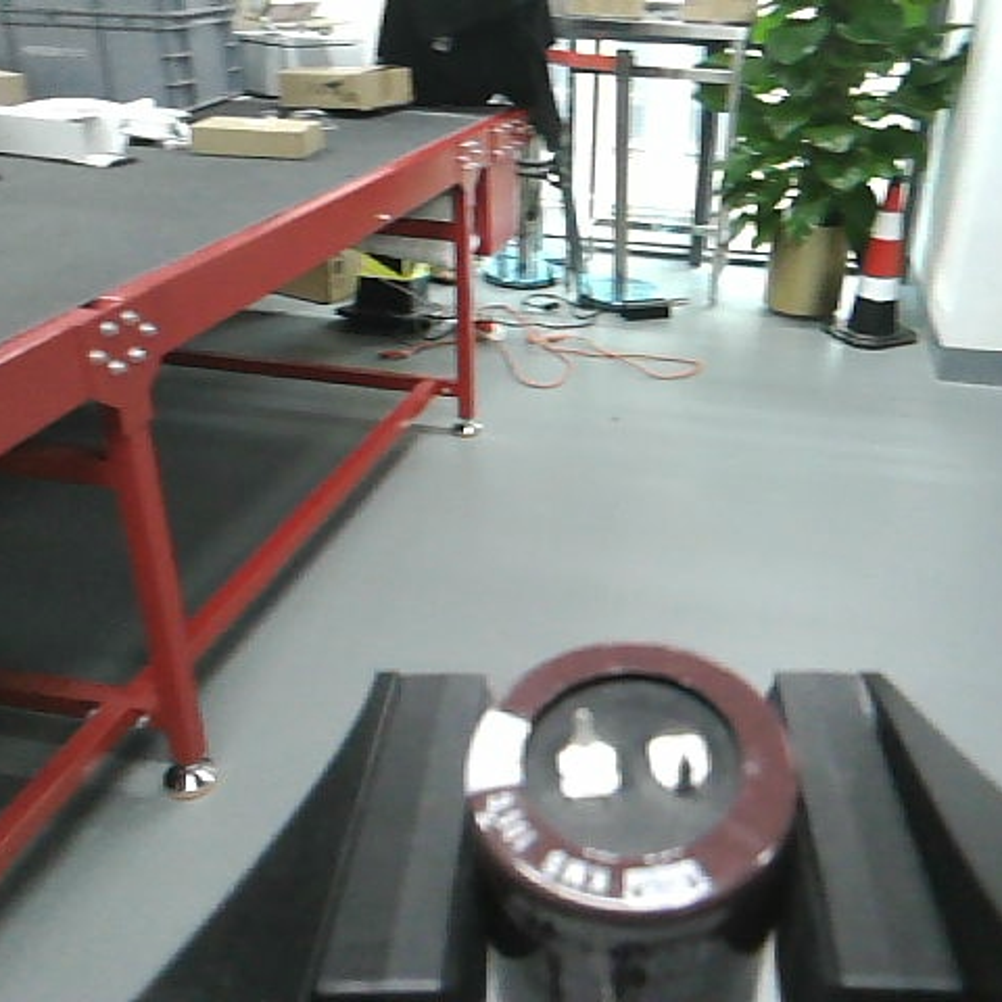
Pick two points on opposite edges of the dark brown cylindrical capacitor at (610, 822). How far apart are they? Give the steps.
Actual size ≈ 2.8 cm
Opposite edges: (466, 822), (796, 822)
Size in the image = 796 - 466 = 330 px
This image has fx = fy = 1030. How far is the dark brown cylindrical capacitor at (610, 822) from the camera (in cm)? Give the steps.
Distance from the camera = focal length × actual size / size in the image = 1030 × 2.8 / 330 = 8.7 cm
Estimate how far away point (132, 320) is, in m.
1.276
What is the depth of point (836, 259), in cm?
344.9
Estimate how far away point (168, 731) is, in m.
1.496
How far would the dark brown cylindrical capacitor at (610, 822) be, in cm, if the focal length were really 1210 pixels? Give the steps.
Distance from the camera = focal length × actual size / size in the image = 1210 × 2.8 / 330 = 10.3 cm
